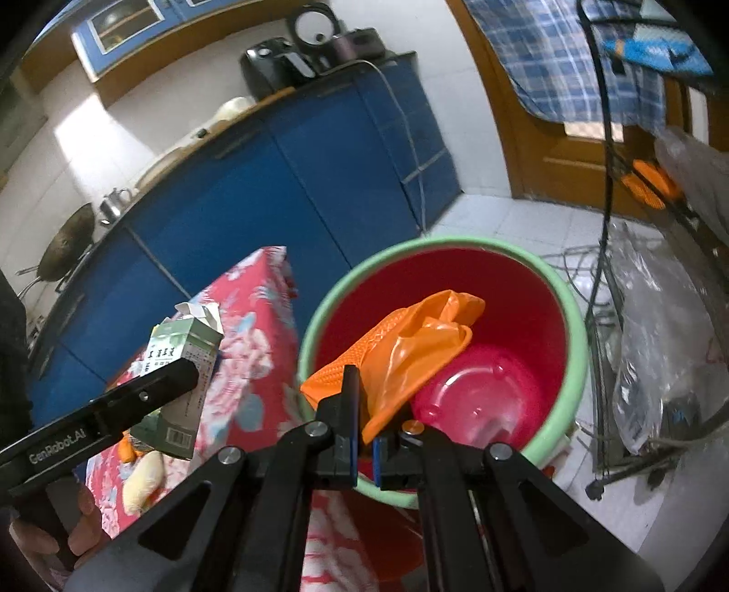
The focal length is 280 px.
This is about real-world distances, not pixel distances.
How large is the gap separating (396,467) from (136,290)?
2.563ft

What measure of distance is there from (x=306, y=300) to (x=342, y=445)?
879 mm

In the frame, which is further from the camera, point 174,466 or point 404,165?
point 404,165

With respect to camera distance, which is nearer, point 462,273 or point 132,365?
point 462,273

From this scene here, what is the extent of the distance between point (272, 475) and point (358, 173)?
98.9cm

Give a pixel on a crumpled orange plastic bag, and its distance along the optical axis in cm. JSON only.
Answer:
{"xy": [401, 346], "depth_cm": 9.6}

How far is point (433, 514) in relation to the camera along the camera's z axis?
0.046 metres

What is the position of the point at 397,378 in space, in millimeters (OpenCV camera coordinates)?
(12, 26, 91)

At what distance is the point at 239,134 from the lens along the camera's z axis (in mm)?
615

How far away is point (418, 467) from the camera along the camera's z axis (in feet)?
0.219

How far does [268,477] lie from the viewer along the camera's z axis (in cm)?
5.6

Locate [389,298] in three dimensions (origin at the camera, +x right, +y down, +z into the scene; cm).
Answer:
(3.2, -0.4, 32.2)

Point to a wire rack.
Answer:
(610, 159)

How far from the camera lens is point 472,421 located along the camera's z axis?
1.182ft

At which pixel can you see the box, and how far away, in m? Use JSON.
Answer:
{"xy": [191, 343], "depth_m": 0.144}

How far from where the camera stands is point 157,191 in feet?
1.728

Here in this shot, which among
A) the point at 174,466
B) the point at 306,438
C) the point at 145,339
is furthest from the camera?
the point at 145,339

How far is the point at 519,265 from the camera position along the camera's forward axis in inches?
8.53

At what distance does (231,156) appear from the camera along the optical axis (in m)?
0.625

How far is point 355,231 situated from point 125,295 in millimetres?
779
